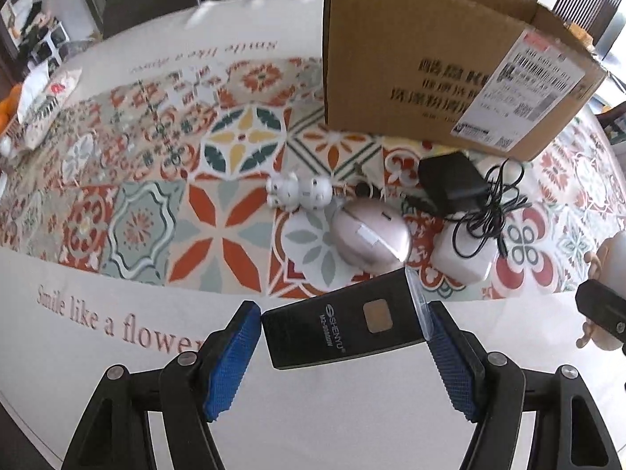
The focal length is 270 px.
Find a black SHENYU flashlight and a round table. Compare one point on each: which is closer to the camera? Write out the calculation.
Black SHENYU flashlight: pixel (345, 330), depth ≈ 9.6 cm
Round table: pixel (300, 443), depth ≈ 15.5 cm
Compare the depths: 9.6 < 15.5
Closer: black SHENYU flashlight
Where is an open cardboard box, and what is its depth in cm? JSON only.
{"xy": [438, 61], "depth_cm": 15.6}
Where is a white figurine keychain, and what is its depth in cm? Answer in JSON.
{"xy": [300, 192], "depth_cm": 20.0}
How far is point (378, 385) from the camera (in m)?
0.174
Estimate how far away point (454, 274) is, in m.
0.192
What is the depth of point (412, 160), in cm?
24.2
